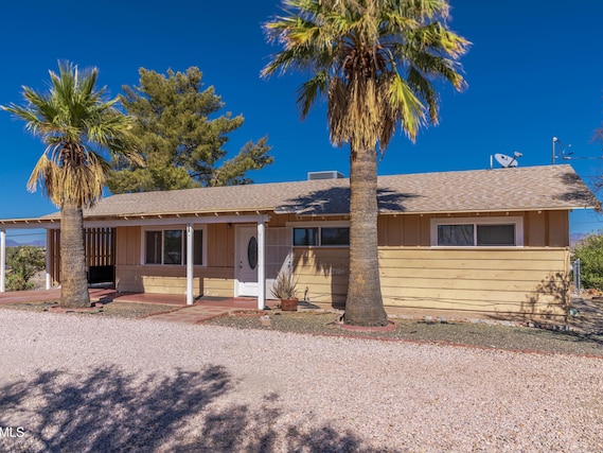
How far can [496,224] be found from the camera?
36.3ft

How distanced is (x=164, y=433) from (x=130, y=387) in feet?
4.88

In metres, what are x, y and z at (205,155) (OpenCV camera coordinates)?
(-5.80, -4.26, 27.20)

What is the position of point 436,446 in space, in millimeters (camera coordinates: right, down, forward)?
(1137, 1857, 3897)

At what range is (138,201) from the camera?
1692 centimetres

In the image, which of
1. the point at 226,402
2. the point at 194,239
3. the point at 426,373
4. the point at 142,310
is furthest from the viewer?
the point at 194,239

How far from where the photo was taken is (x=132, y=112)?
28087 mm

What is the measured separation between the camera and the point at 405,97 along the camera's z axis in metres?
8.95

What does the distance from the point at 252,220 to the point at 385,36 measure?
5.28m

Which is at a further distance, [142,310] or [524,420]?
[142,310]

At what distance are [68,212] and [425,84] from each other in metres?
9.32

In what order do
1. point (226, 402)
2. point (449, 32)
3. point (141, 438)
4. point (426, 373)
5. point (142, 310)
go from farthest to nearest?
point (142, 310) → point (449, 32) → point (426, 373) → point (226, 402) → point (141, 438)

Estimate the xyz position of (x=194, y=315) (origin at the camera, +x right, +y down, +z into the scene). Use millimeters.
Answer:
(-2548, 2118, 10768)

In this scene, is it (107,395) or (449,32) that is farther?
(449,32)

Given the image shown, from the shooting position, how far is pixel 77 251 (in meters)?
11.8

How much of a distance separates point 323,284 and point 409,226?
285cm

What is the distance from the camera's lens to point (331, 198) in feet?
44.2

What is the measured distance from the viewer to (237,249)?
45.4 ft

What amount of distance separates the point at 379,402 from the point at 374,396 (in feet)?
0.69

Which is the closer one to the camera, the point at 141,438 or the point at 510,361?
the point at 141,438

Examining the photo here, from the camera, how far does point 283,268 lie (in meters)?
13.1

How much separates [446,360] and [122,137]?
9.44 m

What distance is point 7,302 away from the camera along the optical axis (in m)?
12.9
